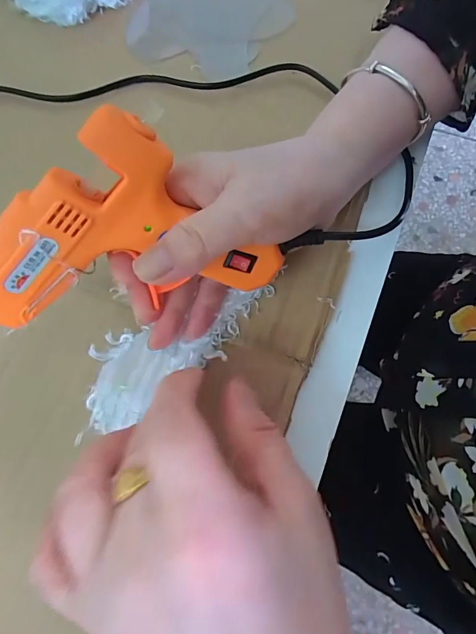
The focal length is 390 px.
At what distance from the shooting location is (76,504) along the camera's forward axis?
0.537 ft

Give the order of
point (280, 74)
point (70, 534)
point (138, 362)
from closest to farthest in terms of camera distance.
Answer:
point (70, 534)
point (138, 362)
point (280, 74)

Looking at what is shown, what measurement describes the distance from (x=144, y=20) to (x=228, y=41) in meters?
0.08

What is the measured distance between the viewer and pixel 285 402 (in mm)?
230

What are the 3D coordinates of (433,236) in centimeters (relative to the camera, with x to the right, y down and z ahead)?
(56.3, -23.3, 103.3)

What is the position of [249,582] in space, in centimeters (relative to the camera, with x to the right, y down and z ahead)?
(0.6, 7.8, 13.9)

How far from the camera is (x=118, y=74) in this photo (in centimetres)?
29.7

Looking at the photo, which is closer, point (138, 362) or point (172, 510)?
point (172, 510)

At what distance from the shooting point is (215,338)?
0.777 ft

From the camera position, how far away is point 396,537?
1.245 ft

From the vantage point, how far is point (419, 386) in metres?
0.28

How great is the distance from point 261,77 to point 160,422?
0.829 feet

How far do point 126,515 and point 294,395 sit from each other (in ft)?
0.34

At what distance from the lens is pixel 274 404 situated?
0.758ft

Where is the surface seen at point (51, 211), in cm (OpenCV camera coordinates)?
(-7.5, -4.6, 17.0)

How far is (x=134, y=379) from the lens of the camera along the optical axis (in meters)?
0.23

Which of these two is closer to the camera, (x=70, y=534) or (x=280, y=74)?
(x=70, y=534)

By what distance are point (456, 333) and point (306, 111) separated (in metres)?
0.20

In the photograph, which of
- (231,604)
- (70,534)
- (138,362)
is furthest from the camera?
(138,362)

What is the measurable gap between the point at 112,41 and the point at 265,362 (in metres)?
0.29

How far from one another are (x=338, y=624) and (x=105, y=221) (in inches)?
6.83

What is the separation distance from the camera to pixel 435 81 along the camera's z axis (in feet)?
0.63
